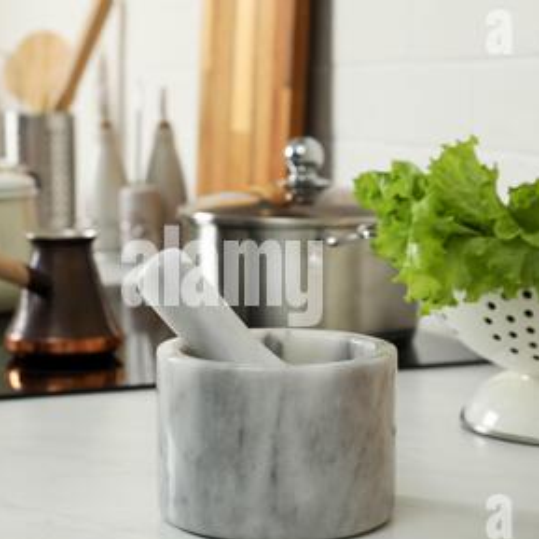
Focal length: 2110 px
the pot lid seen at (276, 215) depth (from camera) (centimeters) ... 178
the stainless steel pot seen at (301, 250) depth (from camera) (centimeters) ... 177
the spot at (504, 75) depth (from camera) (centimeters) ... 187
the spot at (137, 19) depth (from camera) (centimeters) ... 286
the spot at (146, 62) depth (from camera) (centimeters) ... 283
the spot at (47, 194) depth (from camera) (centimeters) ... 275
